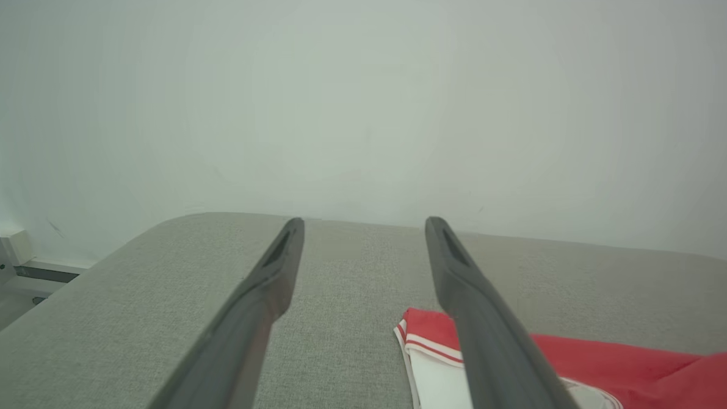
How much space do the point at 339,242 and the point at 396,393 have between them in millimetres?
235

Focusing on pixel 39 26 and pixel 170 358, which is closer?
pixel 170 358

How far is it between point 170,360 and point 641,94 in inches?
34.03

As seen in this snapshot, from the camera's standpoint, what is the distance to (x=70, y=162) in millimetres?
656

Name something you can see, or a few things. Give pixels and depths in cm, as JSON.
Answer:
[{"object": "garment", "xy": [610, 364], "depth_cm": 24.2}]

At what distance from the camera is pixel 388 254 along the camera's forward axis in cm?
40.5

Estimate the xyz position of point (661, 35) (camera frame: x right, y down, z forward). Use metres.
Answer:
(0.555, -0.316, 0.535)

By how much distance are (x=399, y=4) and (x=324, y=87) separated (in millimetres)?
200

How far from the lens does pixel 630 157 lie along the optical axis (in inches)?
24.44

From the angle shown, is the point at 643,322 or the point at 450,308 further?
the point at 643,322

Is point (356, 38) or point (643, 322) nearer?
point (643, 322)

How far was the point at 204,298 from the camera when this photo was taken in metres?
0.305

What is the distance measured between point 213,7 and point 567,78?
27.01 inches

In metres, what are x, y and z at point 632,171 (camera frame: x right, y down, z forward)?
(0.583, -0.072, 0.632)

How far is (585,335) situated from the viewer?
11.32 inches

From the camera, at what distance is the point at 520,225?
2.251 feet

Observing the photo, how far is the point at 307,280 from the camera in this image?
34.1 cm

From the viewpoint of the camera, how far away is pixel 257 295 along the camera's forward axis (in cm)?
7.5
